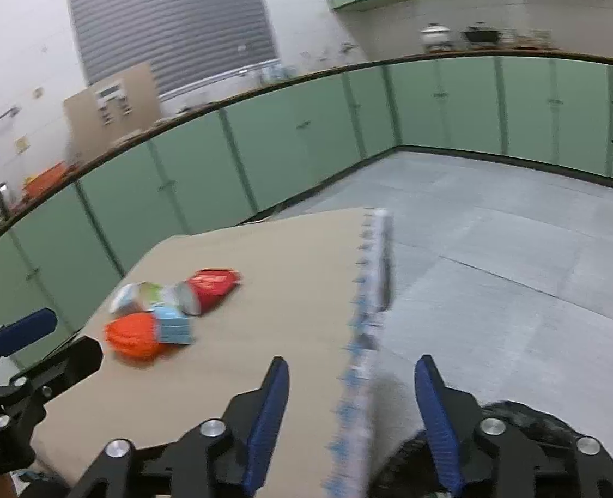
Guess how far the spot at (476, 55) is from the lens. 1.675 m
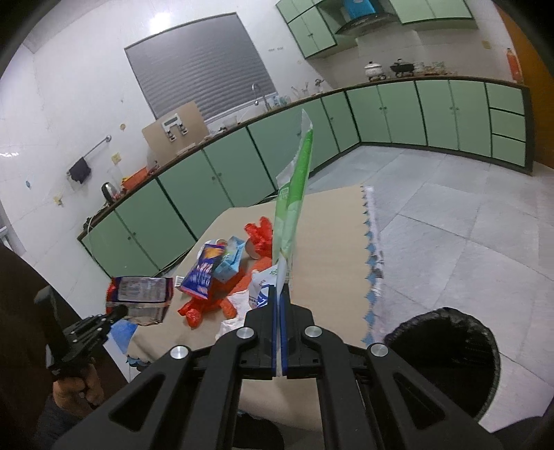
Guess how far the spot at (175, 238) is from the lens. 1.683 m
